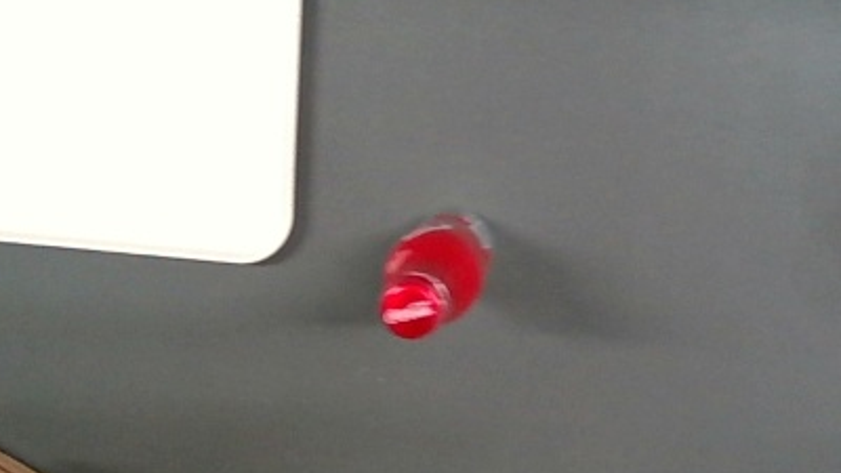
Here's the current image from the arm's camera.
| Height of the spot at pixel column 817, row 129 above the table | 0 millimetres. |
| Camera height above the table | 535 millimetres. |
